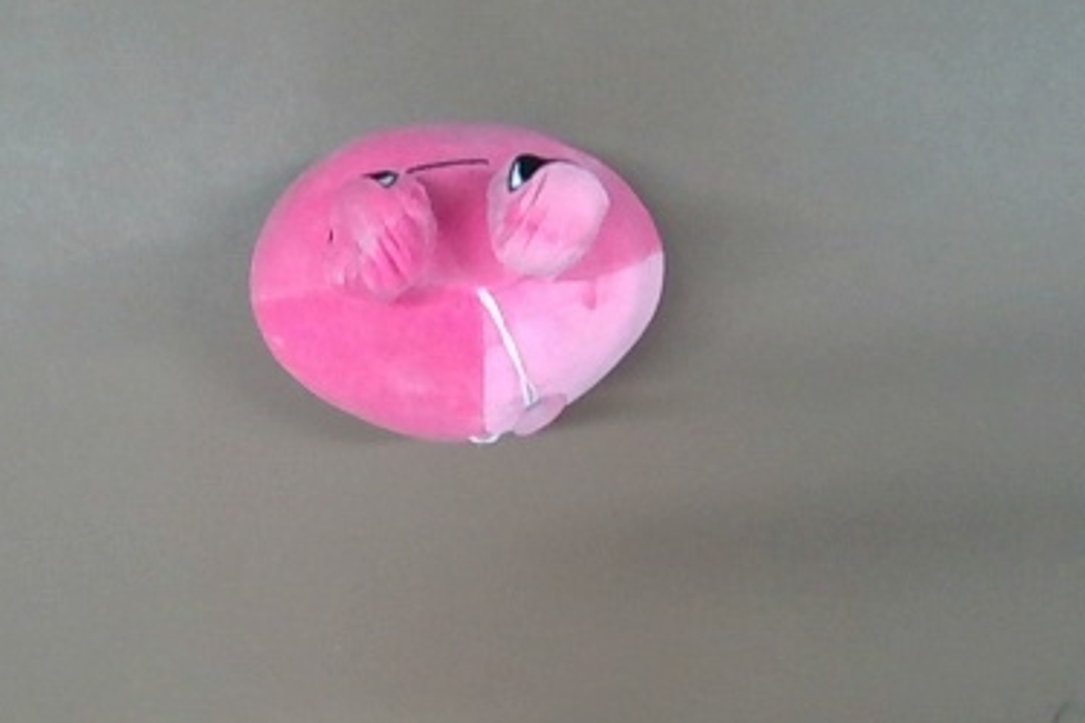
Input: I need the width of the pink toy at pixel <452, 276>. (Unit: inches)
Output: 7.2
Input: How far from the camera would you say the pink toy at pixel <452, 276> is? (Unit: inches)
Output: 18.0
